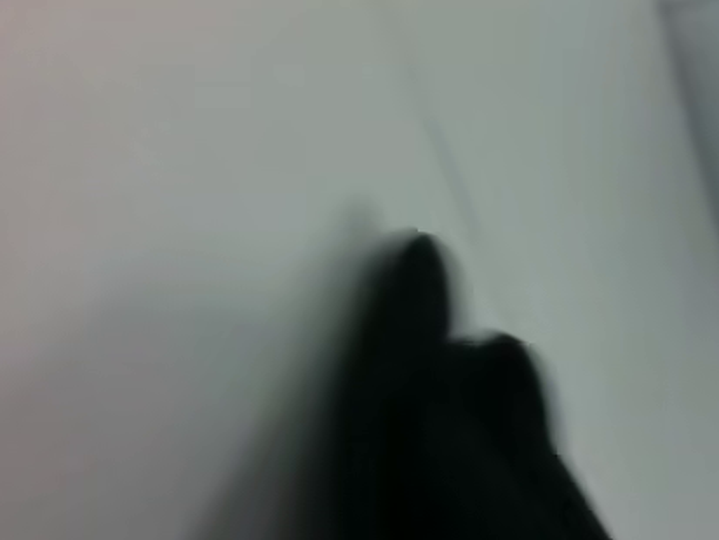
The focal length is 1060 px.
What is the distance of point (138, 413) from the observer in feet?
0.66

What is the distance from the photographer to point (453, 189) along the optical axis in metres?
0.38

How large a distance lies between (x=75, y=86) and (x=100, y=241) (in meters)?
0.03

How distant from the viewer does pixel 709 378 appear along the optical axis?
738 millimetres

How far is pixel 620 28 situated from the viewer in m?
0.70

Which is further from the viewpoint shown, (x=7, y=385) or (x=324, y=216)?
(x=324, y=216)

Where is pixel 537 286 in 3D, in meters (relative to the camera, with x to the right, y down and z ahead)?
(0.074, 0.007, 0.442)

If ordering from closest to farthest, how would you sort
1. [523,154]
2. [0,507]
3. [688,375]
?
[0,507], [523,154], [688,375]

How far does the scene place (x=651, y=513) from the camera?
1.745 ft

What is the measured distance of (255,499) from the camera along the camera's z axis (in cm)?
23.0

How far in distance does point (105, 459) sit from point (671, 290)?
0.55 meters

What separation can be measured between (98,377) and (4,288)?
0.082 feet

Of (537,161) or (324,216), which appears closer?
(324,216)

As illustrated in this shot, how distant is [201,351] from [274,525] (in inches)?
1.69

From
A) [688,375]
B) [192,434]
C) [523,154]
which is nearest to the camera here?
[192,434]

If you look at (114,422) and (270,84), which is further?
(270,84)

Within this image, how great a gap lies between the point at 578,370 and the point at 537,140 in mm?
107

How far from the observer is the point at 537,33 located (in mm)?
521

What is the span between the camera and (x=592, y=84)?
60.1 centimetres

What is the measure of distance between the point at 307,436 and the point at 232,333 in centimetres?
3.5

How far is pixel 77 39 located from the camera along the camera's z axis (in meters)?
0.21

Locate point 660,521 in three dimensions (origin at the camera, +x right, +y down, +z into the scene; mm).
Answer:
(157, 131, 542)

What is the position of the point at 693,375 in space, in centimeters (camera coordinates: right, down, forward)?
(22.0, 6.9, 69.0)
